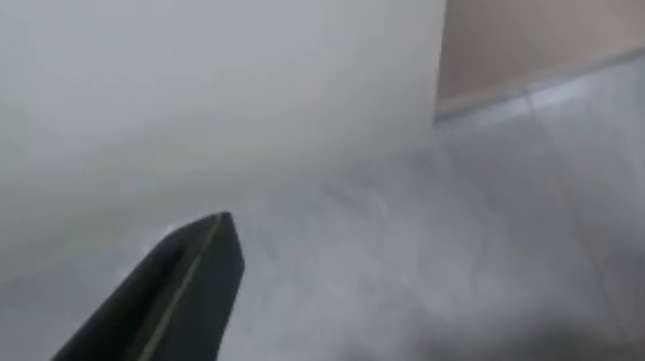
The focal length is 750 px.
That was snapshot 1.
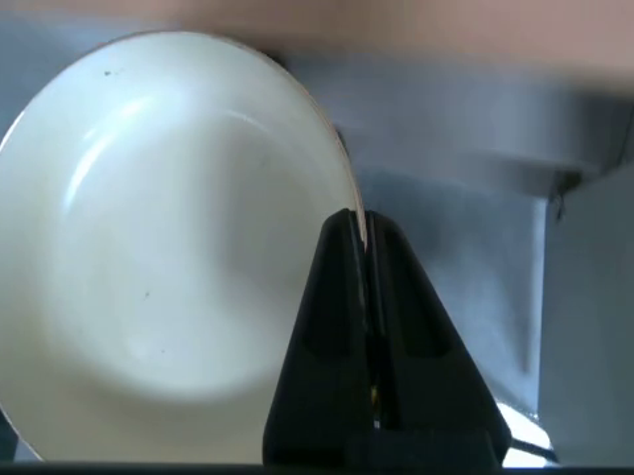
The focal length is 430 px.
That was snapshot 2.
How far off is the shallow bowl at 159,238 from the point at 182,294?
2.3 cm

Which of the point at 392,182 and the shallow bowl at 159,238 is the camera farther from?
The point at 392,182

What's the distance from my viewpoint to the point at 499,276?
87.9 cm

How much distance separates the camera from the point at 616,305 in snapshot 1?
65.4 cm

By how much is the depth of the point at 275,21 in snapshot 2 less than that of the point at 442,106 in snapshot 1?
37.3 cm

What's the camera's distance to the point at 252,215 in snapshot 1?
71.1 cm

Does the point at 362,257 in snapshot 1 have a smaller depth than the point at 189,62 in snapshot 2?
No

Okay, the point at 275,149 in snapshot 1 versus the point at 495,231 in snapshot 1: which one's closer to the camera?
The point at 275,149 in snapshot 1

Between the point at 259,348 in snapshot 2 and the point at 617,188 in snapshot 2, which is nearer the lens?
The point at 259,348 in snapshot 2

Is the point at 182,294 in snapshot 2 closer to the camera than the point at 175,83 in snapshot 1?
Yes

